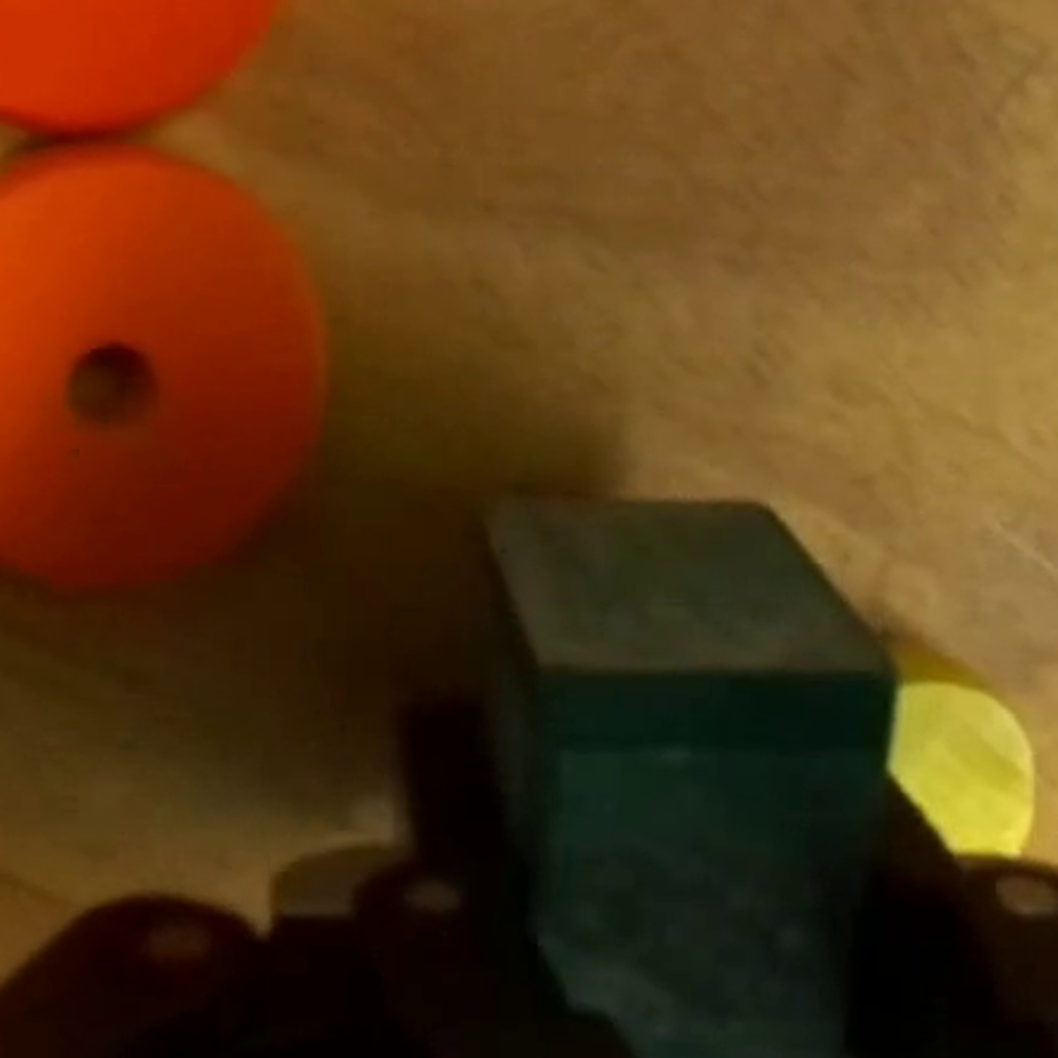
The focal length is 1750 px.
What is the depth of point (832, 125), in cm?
16.4
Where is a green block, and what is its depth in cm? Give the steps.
Position in the image: (696, 681)
Opposite edges: (505, 790), (884, 790)
Apparent size = 884 - 505 = 379 px
True size ≈ 2.9 cm
Depth = focal length · true size / apparent size = 1750 · 2.9 / 379 = 13.4 cm
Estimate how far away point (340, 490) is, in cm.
16.4
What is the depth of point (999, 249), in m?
0.174
